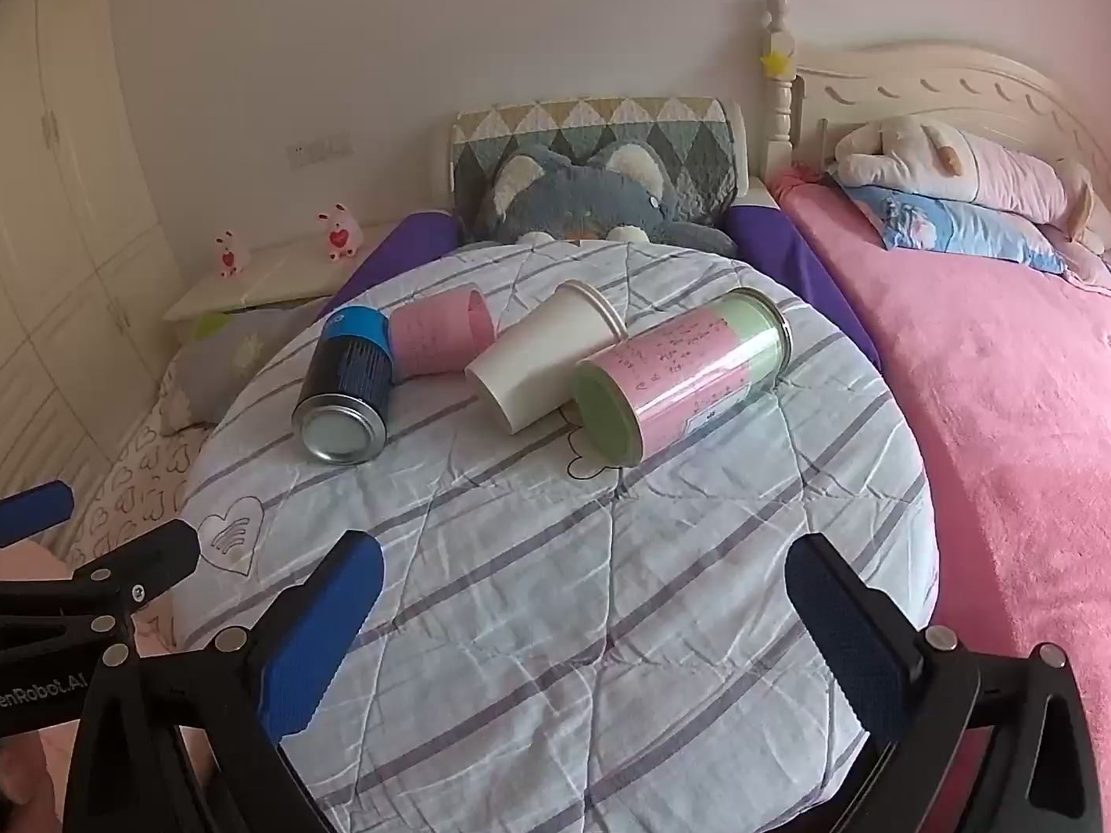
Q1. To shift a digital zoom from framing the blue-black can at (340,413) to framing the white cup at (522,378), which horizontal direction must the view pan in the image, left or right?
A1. Right

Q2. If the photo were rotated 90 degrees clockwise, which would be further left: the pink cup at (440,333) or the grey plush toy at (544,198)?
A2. The pink cup

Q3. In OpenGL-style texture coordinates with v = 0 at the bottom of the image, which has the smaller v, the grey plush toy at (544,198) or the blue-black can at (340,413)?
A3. The blue-black can

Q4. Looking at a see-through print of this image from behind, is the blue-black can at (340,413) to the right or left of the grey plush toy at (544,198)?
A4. Right

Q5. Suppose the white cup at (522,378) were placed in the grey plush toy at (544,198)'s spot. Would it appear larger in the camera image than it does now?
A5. No

